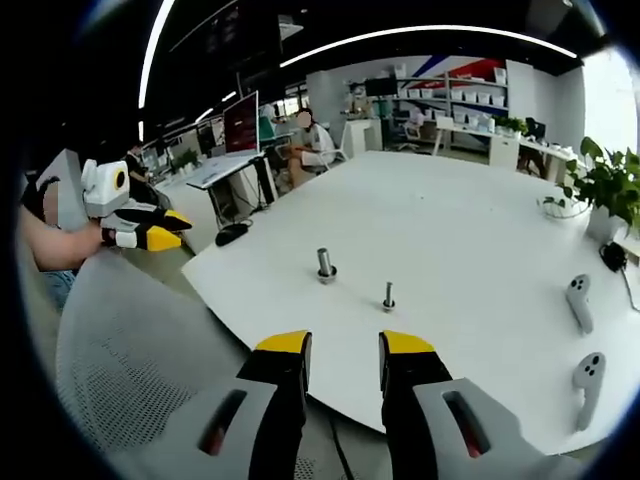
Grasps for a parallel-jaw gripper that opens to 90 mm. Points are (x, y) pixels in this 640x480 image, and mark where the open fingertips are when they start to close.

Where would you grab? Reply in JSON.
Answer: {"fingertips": [[310, 268], [339, 260]]}

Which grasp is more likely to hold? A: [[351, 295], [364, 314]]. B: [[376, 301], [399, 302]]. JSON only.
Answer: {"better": "B", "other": "misses"}

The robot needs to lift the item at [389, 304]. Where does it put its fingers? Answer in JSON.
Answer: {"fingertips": [[378, 298], [400, 303]]}

